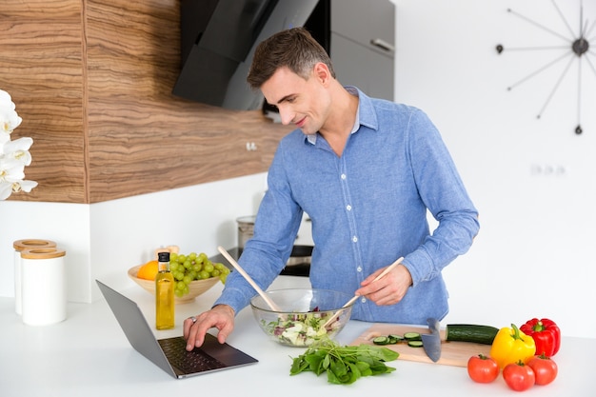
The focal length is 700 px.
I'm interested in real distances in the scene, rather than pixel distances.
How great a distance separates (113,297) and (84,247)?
0.56 meters

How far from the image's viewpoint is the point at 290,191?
189 cm

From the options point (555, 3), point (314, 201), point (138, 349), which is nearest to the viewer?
point (138, 349)

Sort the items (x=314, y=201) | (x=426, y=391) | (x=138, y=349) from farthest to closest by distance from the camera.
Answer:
(x=314, y=201), (x=138, y=349), (x=426, y=391)

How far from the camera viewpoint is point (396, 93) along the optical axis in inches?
165

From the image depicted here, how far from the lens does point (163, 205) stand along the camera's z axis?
91.4 inches

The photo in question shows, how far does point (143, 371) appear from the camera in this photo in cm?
141

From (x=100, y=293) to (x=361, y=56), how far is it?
1.90m

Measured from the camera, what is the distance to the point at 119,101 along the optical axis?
80.8 inches

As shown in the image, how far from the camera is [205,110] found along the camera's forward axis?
101 inches

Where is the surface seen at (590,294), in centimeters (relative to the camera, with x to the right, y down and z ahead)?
(158, 52, 377)

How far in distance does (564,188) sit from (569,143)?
24 centimetres

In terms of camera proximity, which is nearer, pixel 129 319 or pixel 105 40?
pixel 129 319

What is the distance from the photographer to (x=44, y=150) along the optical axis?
1.96m

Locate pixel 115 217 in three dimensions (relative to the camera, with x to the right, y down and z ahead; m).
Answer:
(-0.54, 0.06, 2.06)

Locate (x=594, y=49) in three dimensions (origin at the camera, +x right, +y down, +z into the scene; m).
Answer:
(1.59, -0.80, 3.75)

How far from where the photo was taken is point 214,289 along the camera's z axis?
2.18 m

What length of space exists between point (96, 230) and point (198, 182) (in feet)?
2.07

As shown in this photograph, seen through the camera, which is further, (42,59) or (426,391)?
(42,59)

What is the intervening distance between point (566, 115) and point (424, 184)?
2.38 m

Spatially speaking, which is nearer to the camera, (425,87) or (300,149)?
(300,149)

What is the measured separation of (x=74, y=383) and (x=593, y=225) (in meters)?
3.14

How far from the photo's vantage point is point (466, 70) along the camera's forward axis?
156 inches
